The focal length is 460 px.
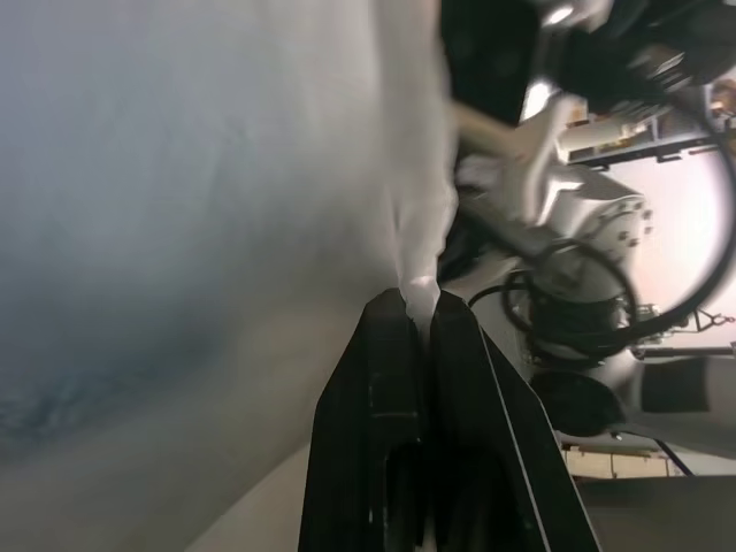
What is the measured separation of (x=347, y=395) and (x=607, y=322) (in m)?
0.240

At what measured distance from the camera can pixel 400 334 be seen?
0.241ft

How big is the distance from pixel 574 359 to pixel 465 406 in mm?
245

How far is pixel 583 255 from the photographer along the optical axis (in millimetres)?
237

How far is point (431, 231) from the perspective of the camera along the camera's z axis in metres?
0.093

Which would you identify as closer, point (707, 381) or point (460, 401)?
point (460, 401)

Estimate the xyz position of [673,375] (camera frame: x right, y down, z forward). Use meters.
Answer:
(0.192, 0.061, 0.281)

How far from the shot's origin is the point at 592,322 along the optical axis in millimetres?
260

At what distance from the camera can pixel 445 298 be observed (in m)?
0.085

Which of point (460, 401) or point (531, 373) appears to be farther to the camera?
point (531, 373)

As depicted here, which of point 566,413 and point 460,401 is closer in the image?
point 460,401

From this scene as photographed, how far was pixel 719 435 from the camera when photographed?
26.1 centimetres

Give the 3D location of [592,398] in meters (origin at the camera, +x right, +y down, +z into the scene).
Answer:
(0.143, 0.077, 0.285)

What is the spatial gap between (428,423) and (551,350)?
0.238 meters

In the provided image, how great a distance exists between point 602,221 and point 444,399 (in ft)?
0.665

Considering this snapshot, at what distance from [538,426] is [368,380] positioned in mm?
24

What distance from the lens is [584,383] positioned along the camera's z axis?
11.20 inches

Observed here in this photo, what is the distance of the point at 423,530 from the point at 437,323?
0.031 m

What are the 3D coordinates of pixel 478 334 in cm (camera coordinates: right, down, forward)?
(1.8, 0.9, 7.3)

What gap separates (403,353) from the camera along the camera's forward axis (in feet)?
0.228

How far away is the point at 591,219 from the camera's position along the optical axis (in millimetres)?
226
